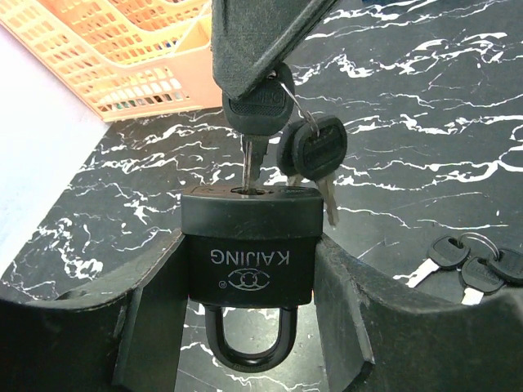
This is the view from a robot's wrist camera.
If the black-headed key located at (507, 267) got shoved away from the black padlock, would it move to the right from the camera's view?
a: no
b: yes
b
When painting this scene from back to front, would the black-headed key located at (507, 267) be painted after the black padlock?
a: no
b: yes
a
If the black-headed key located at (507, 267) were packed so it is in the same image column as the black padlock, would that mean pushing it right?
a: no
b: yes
a
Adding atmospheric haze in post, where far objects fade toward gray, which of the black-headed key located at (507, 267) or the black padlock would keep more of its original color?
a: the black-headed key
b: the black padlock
b
